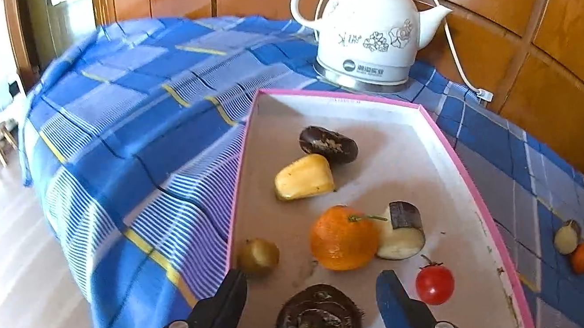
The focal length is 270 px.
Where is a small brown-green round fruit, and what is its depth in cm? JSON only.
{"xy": [259, 256], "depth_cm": 14.7}
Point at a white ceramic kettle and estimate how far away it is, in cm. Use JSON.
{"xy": [372, 29], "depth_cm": 28.9}
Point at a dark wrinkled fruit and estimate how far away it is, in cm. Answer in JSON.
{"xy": [318, 326], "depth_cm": 12.3}
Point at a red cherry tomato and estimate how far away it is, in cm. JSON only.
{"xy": [433, 282], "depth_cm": 14.9}
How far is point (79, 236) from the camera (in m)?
0.163
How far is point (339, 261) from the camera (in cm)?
15.4
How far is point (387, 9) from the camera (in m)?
0.274
